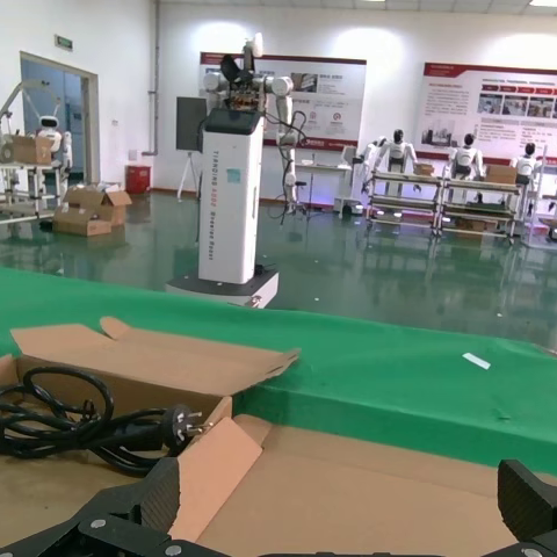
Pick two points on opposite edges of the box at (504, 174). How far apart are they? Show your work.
Real span ≈ 36.7 cm
Opposite edges: (486, 172), (516, 176)
Span in the image = sqrt((516 - 486)^2 + (176 - 172)^2) = 30 px
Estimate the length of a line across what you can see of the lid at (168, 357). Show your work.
Real span ≈ 31.9 cm
Opposite edges: (14, 330), (273, 376)
Span in the image = sqrt((273 - 14)^2 + (376 - 330)^2) = 263 px
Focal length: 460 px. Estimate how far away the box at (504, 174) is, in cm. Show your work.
Depth = focal length * real span / span in the image = 460 * 36.7 / 30 = 562.7 cm
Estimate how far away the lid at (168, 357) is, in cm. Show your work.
Depth = focal length * real span / span in the image = 460 * 31.9 / 263 = 55.8 cm
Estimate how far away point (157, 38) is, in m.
6.66
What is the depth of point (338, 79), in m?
6.19
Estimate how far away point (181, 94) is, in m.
6.67
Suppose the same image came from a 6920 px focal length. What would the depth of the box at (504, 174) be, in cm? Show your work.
Depth = focal length * real span / span in the image = 6920 * 36.7 / 30 = 8465.5 cm
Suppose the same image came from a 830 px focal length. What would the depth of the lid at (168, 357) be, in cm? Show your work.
Depth = focal length * real span / span in the image = 830 * 31.9 / 263 = 100.7 cm
